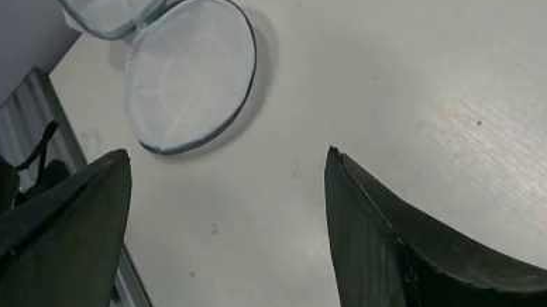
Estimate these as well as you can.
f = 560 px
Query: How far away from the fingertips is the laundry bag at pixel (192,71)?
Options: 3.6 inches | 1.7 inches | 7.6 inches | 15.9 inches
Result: 15.9 inches
